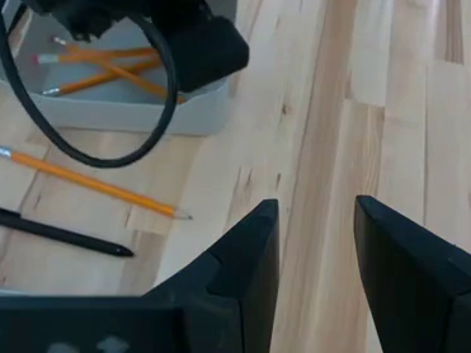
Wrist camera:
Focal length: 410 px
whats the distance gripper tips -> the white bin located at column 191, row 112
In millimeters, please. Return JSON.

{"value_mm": 266}

